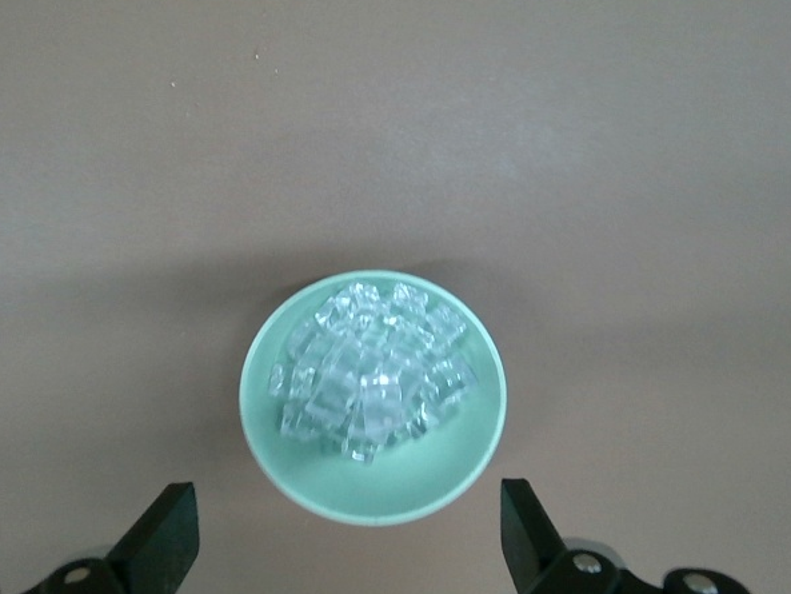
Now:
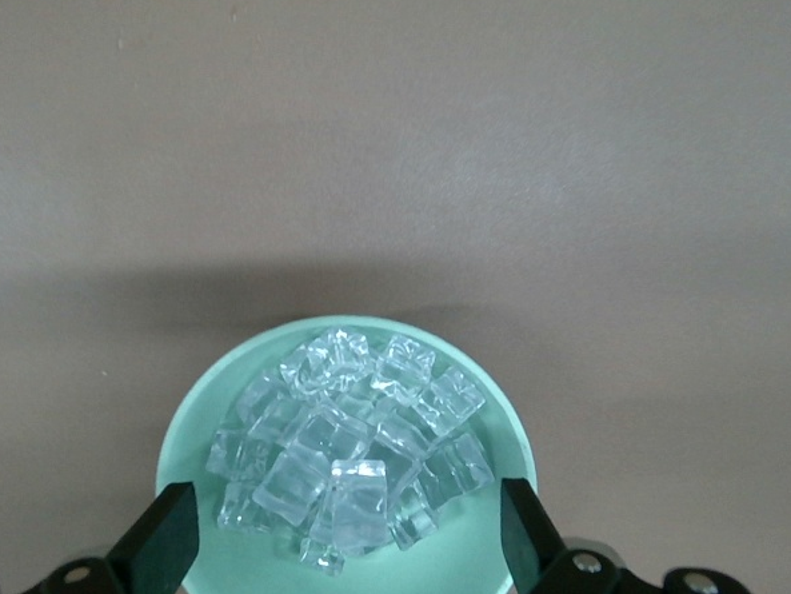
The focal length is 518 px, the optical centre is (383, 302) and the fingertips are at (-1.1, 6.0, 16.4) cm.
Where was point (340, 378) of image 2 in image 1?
[360, 318]
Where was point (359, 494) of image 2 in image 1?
[381, 398]
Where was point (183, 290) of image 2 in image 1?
[236, 266]
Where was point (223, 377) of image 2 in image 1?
[275, 326]
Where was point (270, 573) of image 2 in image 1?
[321, 464]
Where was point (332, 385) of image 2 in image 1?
[355, 324]
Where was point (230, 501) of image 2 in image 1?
[287, 417]
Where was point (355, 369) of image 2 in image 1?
[371, 309]
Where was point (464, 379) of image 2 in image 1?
[450, 311]
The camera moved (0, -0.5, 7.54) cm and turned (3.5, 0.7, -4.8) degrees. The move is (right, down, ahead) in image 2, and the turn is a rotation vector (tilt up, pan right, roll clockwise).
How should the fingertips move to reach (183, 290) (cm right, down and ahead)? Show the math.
In image 1: (236, 266)
Lens distortion: small
Corrected for the turn = (236, 266) rotated by (-3.5, -0.7, 4.8) degrees = (232, 285)
Disparity in x = 232 − 183 = 49 px
Pixels from centre = 232 − 383 = -151 px
Depth = (focal length × move right − pixels from centre × move ahead) / disparity = (518 × 0 − (-151) × 7.54) / 49 = (0 − (-1138.54)) / 49 = 1138.54 / 49 = 23.2 cm
Right of the camera = (x − centre x) × depth / focal length = (183 − 383) × 23.2 / 518 = -9.0 cm
Down from the camera = (y − centre y) × depth / focal length = (290 − 302) × 23.2 / 518 = -0.5 cm
Offset = (right, down, depth) − fingertips = (-9.0, -0.5, 23.2) − (-1.1, 6.0, 16.4) = (-7.9, -6.5, 6.8) cm
If I closed now, would that point be between the fingertips? no
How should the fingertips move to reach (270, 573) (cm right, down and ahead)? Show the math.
In image 1: (321, 464)
Lens distortion: small
Corrected for the turn = (321, 464) rotated by (-3.5, -0.7, 4.8) degrees = (298, 494)
Disparity in y = 494 − 573 = -79 px
Pixels from centre = 494 − 302 = 192 px
Depth = (focal length × move down − pixels from centre × move ahead) / disparity = (518 × (-0.5) − 192 × 7.54) / (-79) = (-259 − 1447.68) / (-79) = -1706.68 / (-79) = 21.6 cm
Right of the camera = (x − centre x) × depth / focal length = (270 − 383) × 21.6 / 518 = -4.7 cm
Down from the camera = (y − centre y) × depth / focal length = (573 − 302) × 21.6 / 518 = 11.3 cm
Offset = (right, down, depth) − fingertips = (-4.7, 11.3, 21.6) − (-1.1, 6.0, 16.4) = (-3.6, 5.3, 5.2) cm
If I closed now, would that point be between the fingertips? no
